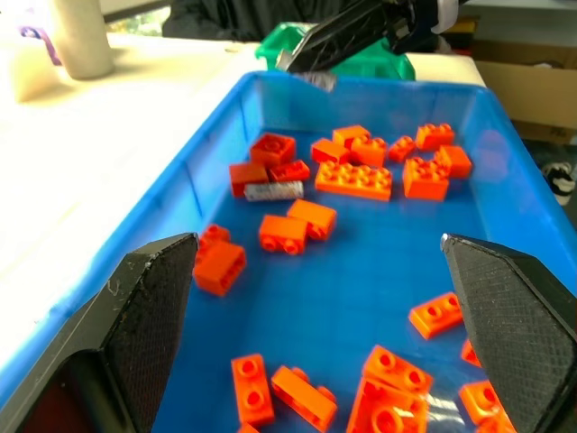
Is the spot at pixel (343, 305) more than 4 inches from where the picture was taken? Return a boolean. True
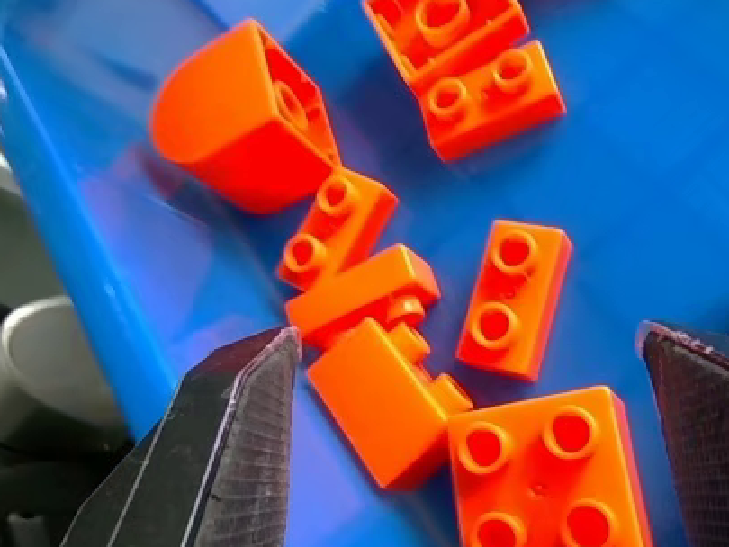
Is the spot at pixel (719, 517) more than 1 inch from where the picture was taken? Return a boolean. True
